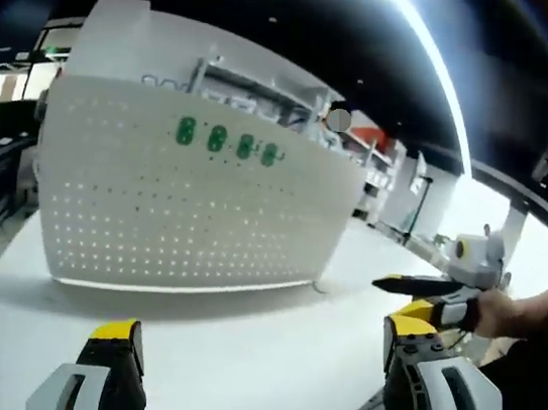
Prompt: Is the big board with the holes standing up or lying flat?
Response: Standing upright

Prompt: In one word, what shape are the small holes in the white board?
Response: Round

Prompt: Which has the lower depth value, point (x=319, y=241) or the white table at (x=237, y=368)?
Response: the white table at (x=237, y=368)

Prompt: How far does the camera sit from the white perforated mounting plate at (x=188, y=207) (cm)?
Response: 34.3 centimetres

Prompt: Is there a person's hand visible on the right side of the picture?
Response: Yes, a hand can be seen at the right edge.

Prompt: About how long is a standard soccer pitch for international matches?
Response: A soccer pitch for international matches is about 100 to 110 metres long.

